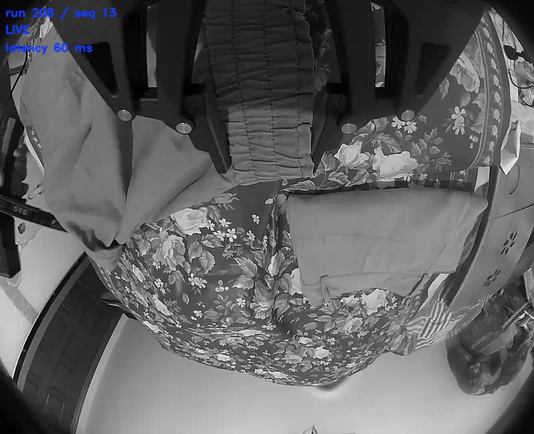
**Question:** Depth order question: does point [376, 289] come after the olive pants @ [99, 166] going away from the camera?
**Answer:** Yes

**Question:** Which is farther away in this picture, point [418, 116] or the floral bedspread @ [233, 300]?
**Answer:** floral bedspread @ [233, 300]

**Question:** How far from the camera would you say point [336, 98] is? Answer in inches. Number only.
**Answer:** 2.5

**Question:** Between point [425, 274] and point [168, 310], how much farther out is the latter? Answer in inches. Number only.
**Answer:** 3.4

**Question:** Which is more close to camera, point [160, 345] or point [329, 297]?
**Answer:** point [329, 297]

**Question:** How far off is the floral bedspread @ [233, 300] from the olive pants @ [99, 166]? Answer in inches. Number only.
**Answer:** 9.3

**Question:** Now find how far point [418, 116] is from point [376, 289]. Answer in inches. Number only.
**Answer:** 12.0

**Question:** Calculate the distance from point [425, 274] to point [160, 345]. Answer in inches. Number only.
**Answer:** 81.0

